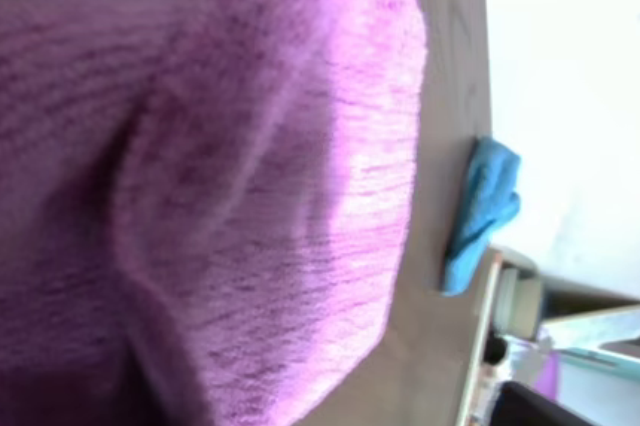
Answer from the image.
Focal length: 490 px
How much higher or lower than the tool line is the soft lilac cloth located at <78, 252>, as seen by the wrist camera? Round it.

Should be 3 centimetres up.

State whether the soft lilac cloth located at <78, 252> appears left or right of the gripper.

Left, judging by the image.

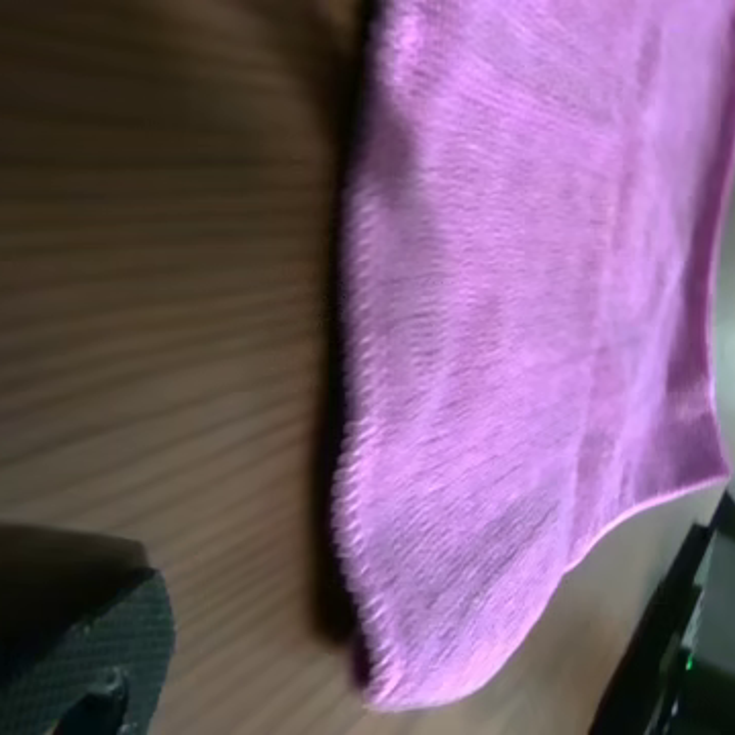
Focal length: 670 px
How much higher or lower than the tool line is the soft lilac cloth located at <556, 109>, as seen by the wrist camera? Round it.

Should be 6 centimetres up.

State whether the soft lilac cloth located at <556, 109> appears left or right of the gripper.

Right, judging by the image.

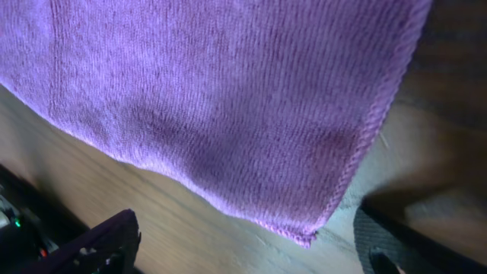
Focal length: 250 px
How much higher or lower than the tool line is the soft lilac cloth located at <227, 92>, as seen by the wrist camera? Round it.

Should be 5 centimetres up.

